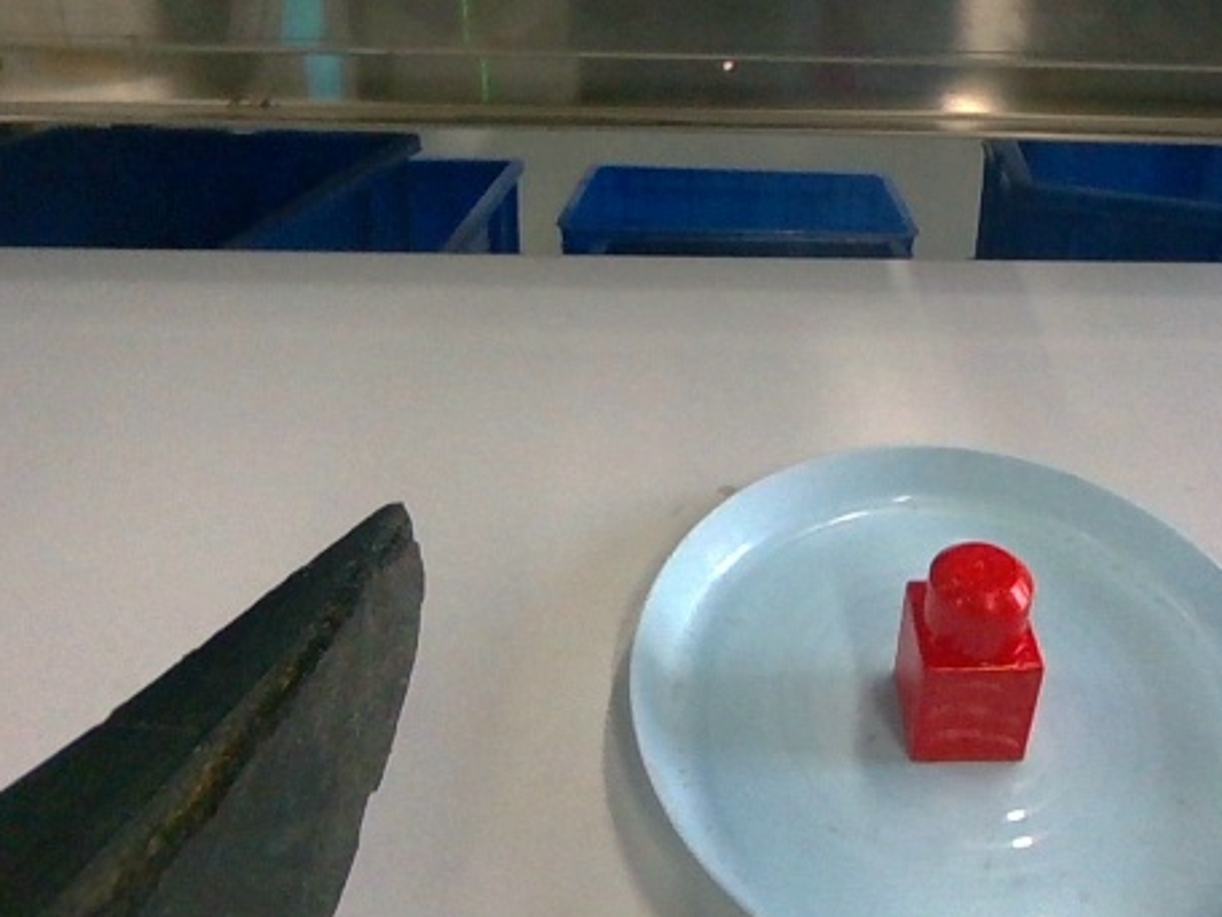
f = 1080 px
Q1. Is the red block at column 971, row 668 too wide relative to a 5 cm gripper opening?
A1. no

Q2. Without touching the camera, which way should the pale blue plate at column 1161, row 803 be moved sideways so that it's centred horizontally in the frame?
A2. left

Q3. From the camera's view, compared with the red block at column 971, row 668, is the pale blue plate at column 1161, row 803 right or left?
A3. right

